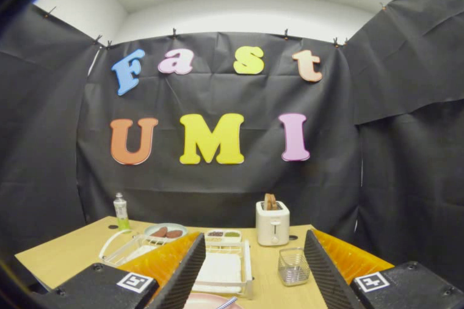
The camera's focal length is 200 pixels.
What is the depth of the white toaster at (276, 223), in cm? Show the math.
True size ~ 12.6 cm
Opposite edges: (256, 223), (289, 223)
Apparent size = 289 - 256 = 33 px
Distance from the camera = focal length * true size / apparent size = 200 * 12.6 / 33 = 76.4 cm
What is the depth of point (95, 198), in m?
0.87
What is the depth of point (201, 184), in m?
1.01
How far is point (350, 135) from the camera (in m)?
1.12
